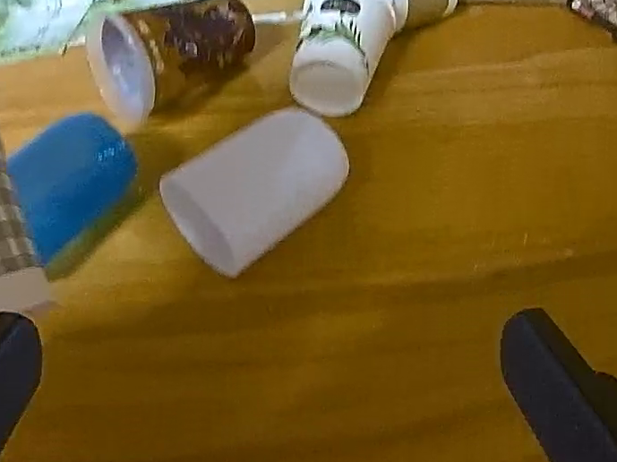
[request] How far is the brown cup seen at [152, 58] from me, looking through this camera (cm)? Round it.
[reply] 36 centimeters
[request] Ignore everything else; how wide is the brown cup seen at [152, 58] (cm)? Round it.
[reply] 7 centimeters
